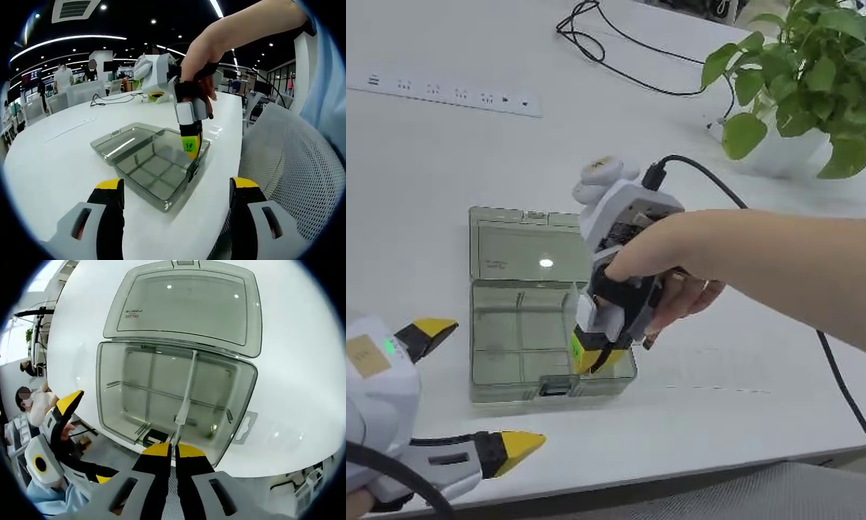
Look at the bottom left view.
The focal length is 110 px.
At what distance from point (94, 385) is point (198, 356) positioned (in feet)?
0.63

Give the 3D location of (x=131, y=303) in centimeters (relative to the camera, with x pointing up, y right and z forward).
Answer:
(10.7, -5.1, 9.9)

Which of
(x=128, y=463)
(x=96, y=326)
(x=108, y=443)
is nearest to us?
(x=96, y=326)

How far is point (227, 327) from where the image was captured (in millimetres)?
83

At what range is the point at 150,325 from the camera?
0.10 meters

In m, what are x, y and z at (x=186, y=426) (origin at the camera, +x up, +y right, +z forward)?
(-0.046, 0.017, 0.149)

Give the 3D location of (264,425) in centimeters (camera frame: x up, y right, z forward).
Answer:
(-4.6, 12.9, 11.8)

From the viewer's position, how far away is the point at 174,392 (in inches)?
5.54

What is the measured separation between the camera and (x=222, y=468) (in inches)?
6.10

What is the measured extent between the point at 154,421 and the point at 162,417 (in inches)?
0.65

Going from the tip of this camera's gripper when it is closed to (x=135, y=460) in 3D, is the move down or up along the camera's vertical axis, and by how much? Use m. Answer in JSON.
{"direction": "down", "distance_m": 0.081}

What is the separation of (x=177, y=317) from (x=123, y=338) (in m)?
0.06

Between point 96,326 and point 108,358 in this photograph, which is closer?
point 108,358

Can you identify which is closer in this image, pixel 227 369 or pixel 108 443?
pixel 227 369

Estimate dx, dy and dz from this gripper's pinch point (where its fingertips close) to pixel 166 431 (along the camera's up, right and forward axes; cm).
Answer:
(0.8, -1.4, 2.8)

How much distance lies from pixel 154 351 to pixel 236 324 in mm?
98

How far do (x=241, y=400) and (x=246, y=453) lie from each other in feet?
0.39

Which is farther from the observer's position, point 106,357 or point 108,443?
point 108,443

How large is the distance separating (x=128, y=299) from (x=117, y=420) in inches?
6.74

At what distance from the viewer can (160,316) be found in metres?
0.10

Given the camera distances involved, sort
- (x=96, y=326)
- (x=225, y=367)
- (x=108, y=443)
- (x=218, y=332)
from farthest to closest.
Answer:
(x=108, y=443)
(x=96, y=326)
(x=225, y=367)
(x=218, y=332)

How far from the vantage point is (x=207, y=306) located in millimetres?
84

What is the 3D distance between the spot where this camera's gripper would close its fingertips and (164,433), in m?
0.03

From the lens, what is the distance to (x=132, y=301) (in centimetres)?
9.8

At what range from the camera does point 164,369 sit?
136 millimetres

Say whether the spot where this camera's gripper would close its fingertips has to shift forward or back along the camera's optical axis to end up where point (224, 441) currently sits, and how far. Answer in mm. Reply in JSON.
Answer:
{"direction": "back", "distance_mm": 25}

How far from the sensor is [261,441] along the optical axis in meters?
0.12
